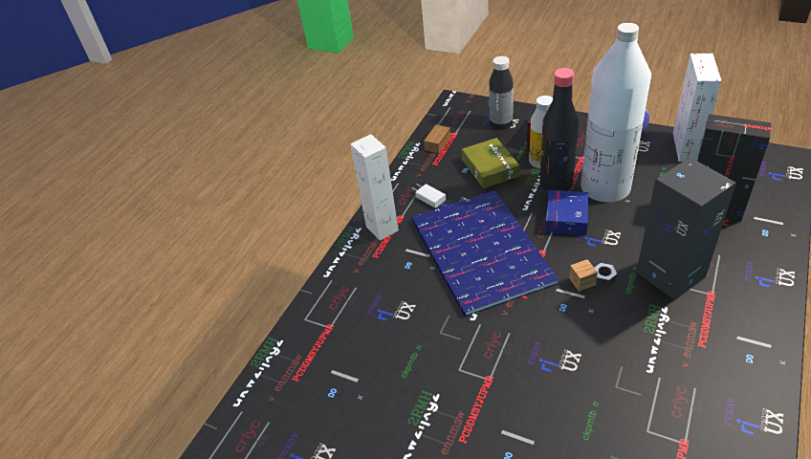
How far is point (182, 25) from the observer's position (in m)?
3.529

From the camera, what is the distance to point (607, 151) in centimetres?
110.4

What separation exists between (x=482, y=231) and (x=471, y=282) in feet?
0.379

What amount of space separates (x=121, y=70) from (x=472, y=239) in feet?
9.116

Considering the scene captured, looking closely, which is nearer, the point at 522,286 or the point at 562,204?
the point at 522,286

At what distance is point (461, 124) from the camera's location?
1.388 meters

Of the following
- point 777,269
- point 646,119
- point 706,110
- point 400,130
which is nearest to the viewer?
point 777,269

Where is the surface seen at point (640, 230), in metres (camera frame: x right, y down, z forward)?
(0.395, 0.002, 1.121)

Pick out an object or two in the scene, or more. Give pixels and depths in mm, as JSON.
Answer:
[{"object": "block", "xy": [582, 274], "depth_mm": 1026}, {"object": "plug", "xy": [429, 195], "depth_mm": 1216}]

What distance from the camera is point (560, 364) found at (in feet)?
3.119

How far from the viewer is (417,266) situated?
3.657 ft

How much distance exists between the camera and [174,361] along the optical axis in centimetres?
198.9

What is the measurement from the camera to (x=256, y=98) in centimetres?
299.4

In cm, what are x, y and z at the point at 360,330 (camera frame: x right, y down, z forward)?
(-7.0, 15.6, 103.1)

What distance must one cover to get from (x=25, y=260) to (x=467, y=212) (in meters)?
1.897

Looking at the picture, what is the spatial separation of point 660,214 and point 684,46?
2320 millimetres

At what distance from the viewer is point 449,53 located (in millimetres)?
3112

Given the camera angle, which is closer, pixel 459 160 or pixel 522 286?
pixel 522 286
